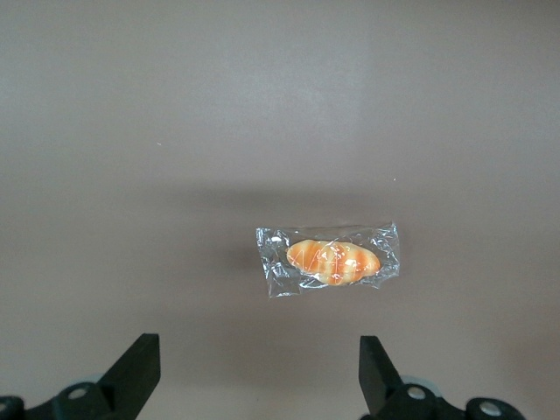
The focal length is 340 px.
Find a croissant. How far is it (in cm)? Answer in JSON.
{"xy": [339, 262], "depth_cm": 47.0}
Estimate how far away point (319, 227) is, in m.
0.496
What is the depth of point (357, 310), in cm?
52.6
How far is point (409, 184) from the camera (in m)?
0.481
